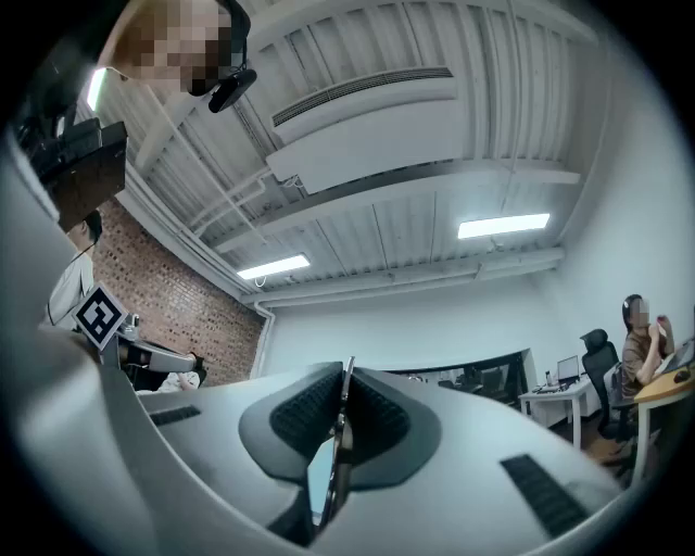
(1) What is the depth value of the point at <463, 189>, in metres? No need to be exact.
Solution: 1.38 m
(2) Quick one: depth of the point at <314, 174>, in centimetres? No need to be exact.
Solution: 114 cm
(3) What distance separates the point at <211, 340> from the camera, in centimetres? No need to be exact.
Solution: 194 cm
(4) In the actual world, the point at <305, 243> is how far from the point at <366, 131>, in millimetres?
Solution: 1502 mm
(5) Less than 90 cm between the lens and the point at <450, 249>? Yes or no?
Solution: no
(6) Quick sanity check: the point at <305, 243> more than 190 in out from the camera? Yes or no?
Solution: no
